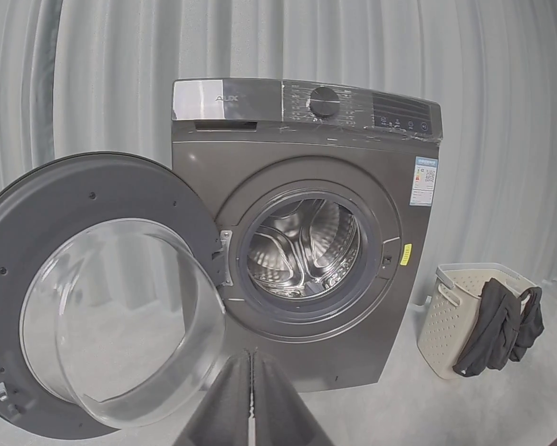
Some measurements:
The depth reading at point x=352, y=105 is 466 mm.
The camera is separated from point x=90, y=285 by 918 mm.
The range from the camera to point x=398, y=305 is 622 mm.
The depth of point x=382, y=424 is 578 mm.
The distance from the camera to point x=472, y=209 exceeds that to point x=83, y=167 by 823 mm.
